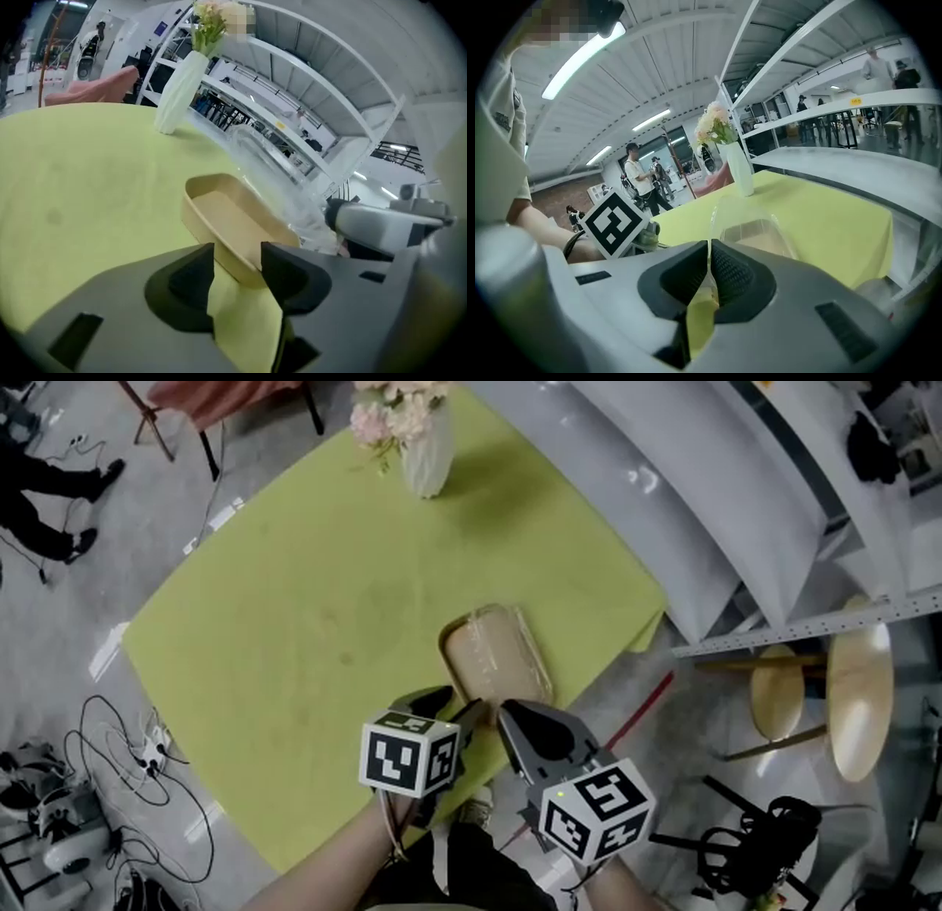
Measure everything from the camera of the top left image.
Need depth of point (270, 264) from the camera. around 0.075 meters
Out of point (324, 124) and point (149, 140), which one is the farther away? point (324, 124)
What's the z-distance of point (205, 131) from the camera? around 0.986 meters
